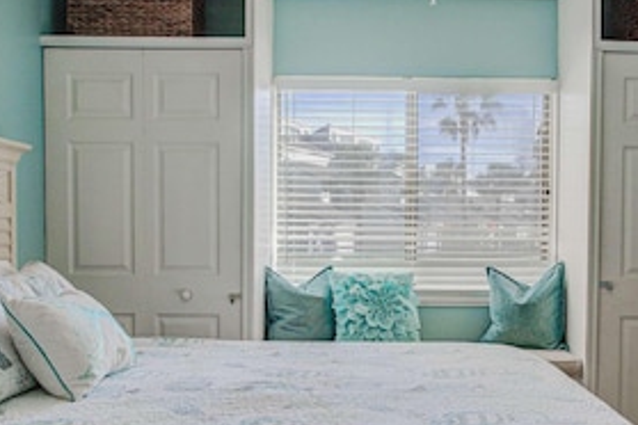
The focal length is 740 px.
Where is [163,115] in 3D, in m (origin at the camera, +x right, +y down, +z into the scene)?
(-0.71, -0.44, 3.58)

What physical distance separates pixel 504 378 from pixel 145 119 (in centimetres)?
212

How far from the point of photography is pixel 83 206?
3.59 metres

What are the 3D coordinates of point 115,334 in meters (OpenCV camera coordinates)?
(-0.65, 0.40, 2.46)

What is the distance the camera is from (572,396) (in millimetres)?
2027

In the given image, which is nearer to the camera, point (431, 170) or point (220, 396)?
point (220, 396)

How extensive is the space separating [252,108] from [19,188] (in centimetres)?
107

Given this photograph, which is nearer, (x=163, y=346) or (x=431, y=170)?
(x=163, y=346)

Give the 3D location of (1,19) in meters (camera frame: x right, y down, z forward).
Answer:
(-1.30, -0.79, 3.27)

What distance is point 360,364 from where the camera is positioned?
257 cm

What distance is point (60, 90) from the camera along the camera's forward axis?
362 centimetres

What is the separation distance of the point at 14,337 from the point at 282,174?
2.18 meters

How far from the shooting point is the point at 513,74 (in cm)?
398

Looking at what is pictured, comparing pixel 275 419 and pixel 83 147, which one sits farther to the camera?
pixel 83 147

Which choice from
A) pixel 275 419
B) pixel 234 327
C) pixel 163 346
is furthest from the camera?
pixel 234 327

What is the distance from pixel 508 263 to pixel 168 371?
2.15m

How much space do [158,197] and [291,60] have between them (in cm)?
108

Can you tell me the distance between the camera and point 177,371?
2457 mm

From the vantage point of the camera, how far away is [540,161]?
13.1 feet

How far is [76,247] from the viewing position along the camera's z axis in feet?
11.7

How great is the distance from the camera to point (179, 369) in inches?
98.4

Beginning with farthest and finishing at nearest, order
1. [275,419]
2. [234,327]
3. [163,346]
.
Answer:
[234,327], [163,346], [275,419]

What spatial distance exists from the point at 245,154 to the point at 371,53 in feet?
3.25
